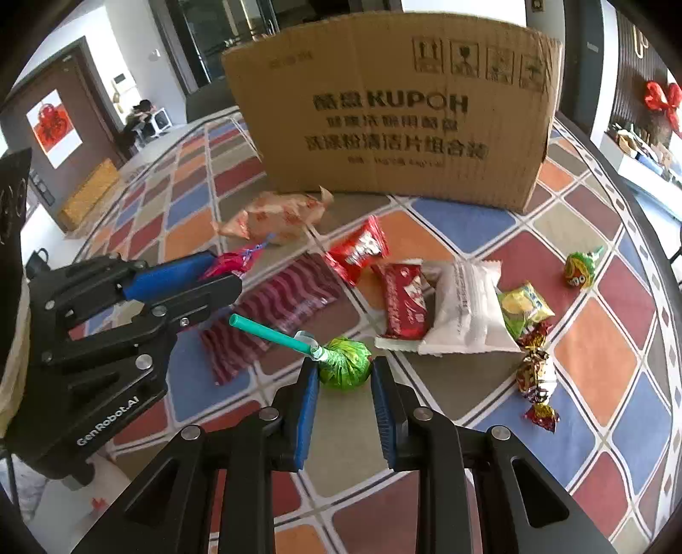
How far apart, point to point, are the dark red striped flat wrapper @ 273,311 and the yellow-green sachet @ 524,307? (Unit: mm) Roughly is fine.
147
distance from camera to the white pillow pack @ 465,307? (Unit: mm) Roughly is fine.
111
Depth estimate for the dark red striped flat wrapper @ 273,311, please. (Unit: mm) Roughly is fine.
157
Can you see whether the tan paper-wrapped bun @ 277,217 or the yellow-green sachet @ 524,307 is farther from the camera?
tan paper-wrapped bun
